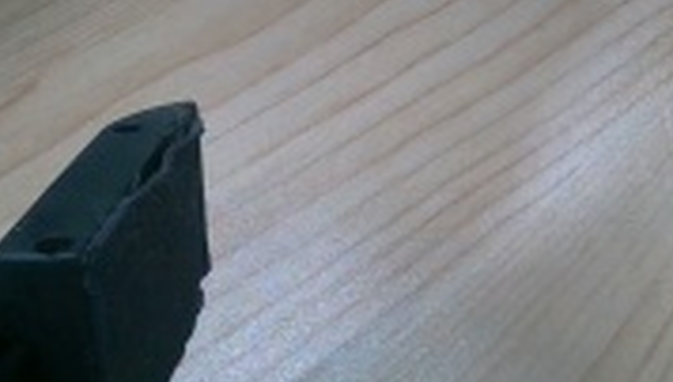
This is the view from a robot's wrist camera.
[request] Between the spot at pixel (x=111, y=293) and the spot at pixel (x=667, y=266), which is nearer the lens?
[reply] spot at pixel (x=111, y=293)
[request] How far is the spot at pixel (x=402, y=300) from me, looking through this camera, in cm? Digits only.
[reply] 13.0
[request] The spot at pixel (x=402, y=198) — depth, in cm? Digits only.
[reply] 14.1
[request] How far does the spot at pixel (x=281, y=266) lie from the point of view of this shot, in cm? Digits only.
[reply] 13.5
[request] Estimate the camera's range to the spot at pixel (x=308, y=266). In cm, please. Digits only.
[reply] 13.4
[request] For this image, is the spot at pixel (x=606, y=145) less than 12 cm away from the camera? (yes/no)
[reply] No
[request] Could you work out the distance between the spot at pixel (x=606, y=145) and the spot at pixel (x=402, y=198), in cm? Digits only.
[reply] 3.8
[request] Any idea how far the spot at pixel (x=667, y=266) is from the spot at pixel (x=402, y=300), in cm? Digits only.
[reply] 4.3
